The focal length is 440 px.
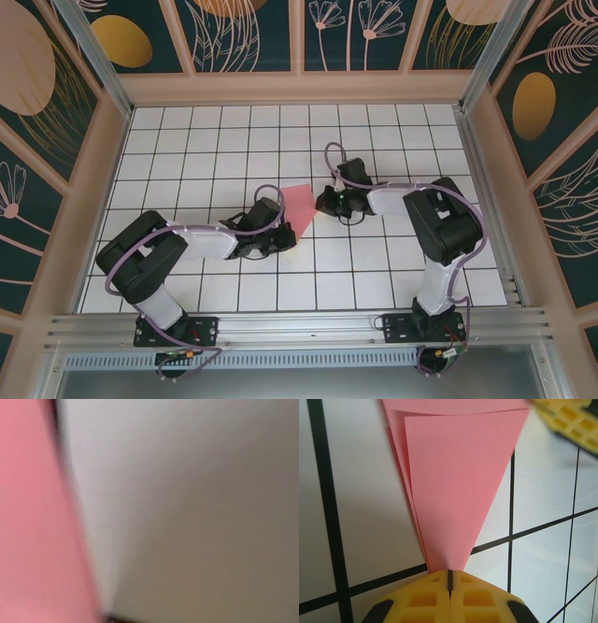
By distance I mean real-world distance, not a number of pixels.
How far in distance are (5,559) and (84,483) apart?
3.8 cm

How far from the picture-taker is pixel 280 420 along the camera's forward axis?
2.63 inches

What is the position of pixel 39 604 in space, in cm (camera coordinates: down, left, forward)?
(2.4, 2.8, 10.9)

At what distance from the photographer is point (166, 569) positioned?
0.09 m

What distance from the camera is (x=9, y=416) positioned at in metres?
0.10

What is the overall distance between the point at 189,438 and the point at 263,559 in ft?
0.08

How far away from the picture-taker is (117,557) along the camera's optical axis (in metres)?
0.09

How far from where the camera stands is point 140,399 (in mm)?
79

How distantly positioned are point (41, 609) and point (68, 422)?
0.05 metres

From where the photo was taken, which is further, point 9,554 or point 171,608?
point 9,554

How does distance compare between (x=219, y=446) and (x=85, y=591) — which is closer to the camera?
(x=219, y=446)

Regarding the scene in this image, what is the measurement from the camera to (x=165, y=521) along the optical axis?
0.08 meters

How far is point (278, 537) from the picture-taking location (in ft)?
0.23

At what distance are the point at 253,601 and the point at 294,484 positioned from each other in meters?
0.02

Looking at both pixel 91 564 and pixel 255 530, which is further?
pixel 91 564

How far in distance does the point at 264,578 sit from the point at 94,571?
0.04 metres

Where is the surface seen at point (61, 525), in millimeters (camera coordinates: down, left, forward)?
(3, 20, 98)

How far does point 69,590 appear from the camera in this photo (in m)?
0.10

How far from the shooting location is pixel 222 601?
0.261 ft

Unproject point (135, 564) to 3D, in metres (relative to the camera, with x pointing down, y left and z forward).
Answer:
(0.011, 0.003, 0.089)

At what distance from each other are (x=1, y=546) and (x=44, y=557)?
0.02 metres
